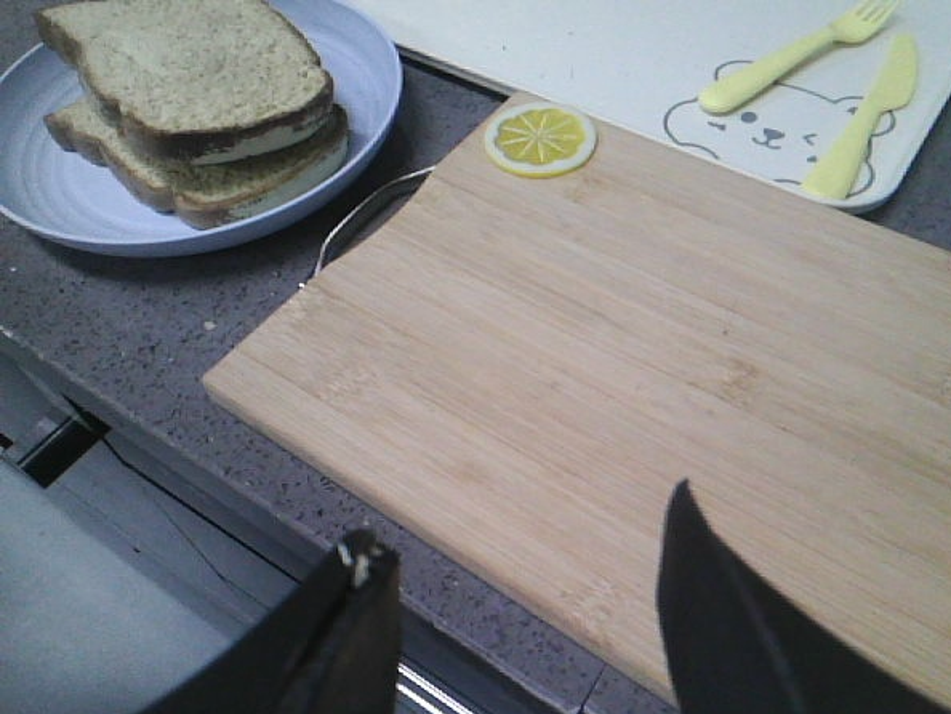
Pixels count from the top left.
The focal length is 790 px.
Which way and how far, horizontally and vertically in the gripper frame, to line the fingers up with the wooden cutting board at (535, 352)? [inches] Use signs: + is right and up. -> 0.3, -1.6
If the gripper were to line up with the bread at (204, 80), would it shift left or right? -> left
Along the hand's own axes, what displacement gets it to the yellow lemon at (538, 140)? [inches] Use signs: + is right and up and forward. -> 0.4, 1.4, 12.9
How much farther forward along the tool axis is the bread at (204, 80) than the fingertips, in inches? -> 12.2
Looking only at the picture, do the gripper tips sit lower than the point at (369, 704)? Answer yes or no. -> no
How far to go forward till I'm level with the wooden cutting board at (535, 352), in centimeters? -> 21.6
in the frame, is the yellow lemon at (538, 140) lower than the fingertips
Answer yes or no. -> no
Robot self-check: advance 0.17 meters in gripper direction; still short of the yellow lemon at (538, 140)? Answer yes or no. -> yes
